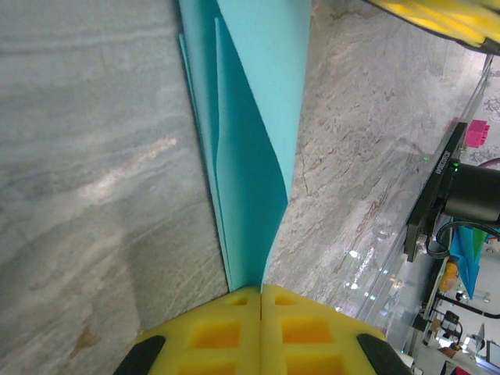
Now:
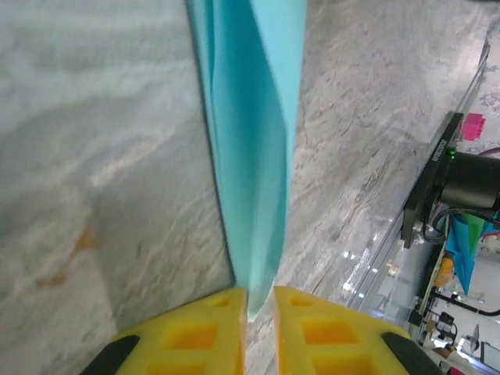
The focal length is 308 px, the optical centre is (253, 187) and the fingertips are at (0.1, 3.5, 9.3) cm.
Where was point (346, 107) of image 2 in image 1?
[347, 148]
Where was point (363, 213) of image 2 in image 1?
[365, 240]
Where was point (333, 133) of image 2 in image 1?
[334, 175]
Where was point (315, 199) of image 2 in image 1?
[315, 241]
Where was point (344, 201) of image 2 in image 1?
[346, 234]
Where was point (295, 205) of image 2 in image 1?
[296, 251]
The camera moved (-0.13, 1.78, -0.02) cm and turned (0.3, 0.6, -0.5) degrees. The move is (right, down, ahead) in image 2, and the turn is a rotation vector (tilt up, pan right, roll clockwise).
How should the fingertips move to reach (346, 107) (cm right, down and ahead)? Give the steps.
Same point in image 1: (347, 148)
Lens distortion: small
Without the rotation = (347, 148) rotated by (-0.3, -0.6, 0.5) degrees = (344, 151)
Disparity in y = 151 - 107 = 44 px
Pixels from centre = 151 - 187 = -36 px
Depth = (focal length * move down - pixels from centre * move ahead) / disparity = (308 * 1.78 - (-36) * (-0.02)) / 44 = (548.24 - 0.72) / 44 = 547.52 / 44 = 12.4 cm
Right of the camera = (x - centre x) * depth / focal length = (346 - 253) * 12.4 / 308 = 3.7 cm
Down from the camera = (y - centre y) * depth / focal length = (107 - 187) * 12.4 / 308 = -3.2 cm
Offset = (right, down, depth) - fingertips = (3.7, -3.2, 12.4) - (0.1, 3.5, 9.3) = (3.6, -6.7, 3.1) cm
Would the fingertips close on that exact spot? no
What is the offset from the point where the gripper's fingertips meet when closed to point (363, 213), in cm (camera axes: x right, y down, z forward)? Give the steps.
Same point in image 1: (365, 240)
Lens distortion: small
Without the rotation = (365, 240) rotated by (-0.3, -0.6, 0.5) degrees = (361, 242)
Disparity in y = 242 - 213 = 29 px
Pixels from centre = 242 - 187 = 55 px
Depth = (focal length * move down - pixels from centre * move ahead) / disparity = (308 * 1.78 - 55 * (-0.02)) / 29 = (548.24 - (-1.1)) / 29 = 549.34 / 29 = 18.9 cm
Right of the camera = (x - centre x) * depth / focal length = (363 - 253) * 18.9 / 308 = 6.8 cm
Down from the camera = (y - centre y) * depth / focal length = (213 - 187) * 18.9 / 308 = 1.6 cm
Offset = (right, down, depth) - fingertips = (6.8, 1.6, 18.9) - (0.1, 3.5, 9.3) = (6.7, -1.9, 9.6) cm
Would the fingertips close on that exact spot? no
